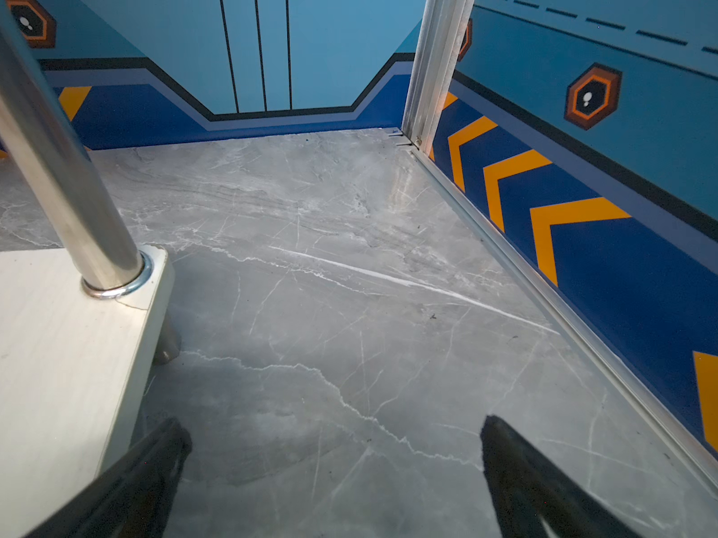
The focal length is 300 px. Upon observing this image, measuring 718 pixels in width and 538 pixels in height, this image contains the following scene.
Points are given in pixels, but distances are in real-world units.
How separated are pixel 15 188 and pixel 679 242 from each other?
1.878 feet

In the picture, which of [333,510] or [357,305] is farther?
[357,305]

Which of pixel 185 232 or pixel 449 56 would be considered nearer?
pixel 185 232

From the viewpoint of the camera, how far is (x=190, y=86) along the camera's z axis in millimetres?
349

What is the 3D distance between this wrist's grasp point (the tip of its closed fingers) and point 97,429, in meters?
0.080

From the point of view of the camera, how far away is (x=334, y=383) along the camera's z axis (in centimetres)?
18.9

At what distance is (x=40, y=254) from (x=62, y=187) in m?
0.070

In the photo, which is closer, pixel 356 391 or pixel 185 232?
pixel 356 391

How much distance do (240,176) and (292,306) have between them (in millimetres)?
177

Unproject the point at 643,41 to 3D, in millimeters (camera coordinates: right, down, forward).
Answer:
(207, -157, 238)

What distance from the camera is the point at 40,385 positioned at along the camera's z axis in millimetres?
103

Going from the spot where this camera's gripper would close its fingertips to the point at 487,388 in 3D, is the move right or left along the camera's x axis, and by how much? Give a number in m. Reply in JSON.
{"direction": "right", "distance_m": 0.090}

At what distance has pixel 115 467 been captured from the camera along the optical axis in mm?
68

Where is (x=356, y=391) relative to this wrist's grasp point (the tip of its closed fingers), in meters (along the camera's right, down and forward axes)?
(0.008, 0.023, 0.093)

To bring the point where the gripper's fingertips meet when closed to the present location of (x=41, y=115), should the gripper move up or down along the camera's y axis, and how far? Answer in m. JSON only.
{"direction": "up", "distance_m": 0.096}

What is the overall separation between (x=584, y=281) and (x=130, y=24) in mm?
522

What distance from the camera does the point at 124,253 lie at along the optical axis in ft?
0.429

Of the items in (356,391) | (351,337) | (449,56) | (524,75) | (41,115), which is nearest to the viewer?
(41,115)

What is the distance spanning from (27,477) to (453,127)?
0.490 m

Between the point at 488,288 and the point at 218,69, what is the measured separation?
38.0 cm

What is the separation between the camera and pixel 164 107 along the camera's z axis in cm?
35.2

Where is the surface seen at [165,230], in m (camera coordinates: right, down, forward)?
(-0.174, -0.033, 0.253)

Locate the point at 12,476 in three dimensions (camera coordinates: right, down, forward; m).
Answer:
(-0.109, 0.061, 0.087)

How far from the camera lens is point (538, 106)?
318 mm

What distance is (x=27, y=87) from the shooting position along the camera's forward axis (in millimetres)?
84

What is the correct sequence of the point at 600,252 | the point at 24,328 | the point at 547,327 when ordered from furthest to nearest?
the point at 600,252 → the point at 547,327 → the point at 24,328

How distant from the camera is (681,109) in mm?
228
